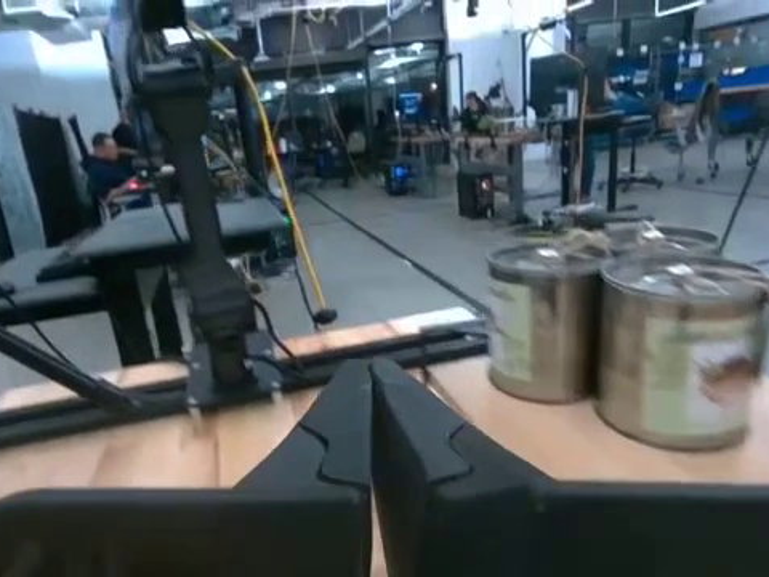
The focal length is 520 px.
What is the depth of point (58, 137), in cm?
524.3
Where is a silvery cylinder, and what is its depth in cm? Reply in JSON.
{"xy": [691, 305], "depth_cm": 25.7}
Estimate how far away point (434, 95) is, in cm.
597.9
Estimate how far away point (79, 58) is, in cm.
521.1
